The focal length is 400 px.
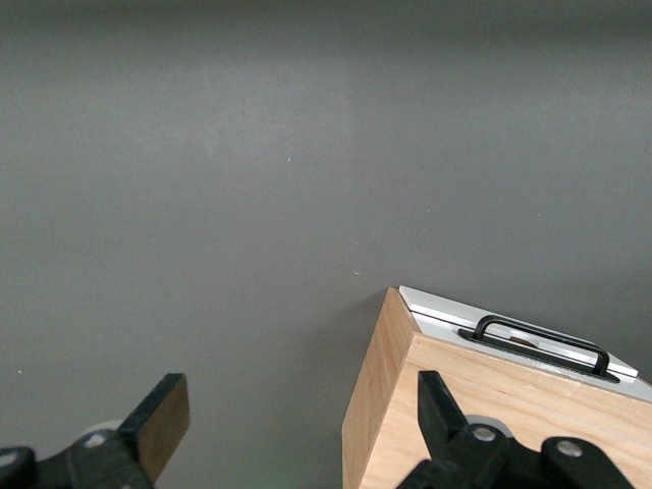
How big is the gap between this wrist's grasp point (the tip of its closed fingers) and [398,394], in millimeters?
296

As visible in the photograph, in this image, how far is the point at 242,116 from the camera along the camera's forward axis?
590 millimetres

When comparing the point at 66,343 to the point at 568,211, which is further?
the point at 66,343

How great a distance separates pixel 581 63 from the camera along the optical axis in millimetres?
573

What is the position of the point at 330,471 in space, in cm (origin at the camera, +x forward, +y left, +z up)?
(67.5, -0.2, -38.2)

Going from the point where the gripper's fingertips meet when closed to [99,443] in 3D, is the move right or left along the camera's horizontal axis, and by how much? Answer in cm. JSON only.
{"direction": "left", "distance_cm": 5.1}

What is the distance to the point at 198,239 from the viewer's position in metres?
0.618

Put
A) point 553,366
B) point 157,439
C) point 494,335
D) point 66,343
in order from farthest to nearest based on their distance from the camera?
1. point 66,343
2. point 494,335
3. point 553,366
4. point 157,439

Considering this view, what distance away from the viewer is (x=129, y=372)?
65.3cm

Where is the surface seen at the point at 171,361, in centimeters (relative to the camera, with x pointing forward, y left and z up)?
(64.9, 26.0, -18.5)

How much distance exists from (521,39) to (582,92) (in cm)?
12.1

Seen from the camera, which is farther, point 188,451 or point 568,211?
point 188,451

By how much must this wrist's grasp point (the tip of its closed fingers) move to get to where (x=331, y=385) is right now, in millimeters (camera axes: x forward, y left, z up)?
(487, -14, -164)

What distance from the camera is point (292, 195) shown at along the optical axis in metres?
0.606

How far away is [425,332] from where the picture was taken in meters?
0.438

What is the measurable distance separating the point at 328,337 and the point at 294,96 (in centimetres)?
37.8

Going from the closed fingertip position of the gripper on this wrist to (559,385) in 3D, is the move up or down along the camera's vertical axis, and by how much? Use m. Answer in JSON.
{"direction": "down", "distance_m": 0.086}

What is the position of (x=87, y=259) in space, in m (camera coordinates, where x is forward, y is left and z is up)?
(0.625, 0.386, -0.017)

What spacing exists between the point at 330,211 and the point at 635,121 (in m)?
0.474

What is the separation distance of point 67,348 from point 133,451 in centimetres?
66.3

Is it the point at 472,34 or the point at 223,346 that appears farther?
the point at 223,346

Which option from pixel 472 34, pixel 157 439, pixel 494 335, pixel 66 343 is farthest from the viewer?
pixel 66 343

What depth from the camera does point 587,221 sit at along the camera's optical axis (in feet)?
1.992

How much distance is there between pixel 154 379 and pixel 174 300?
0.143 m

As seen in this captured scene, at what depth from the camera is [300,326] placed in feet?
2.091

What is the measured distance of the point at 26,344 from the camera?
0.647m

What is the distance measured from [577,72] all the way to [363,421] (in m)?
0.586
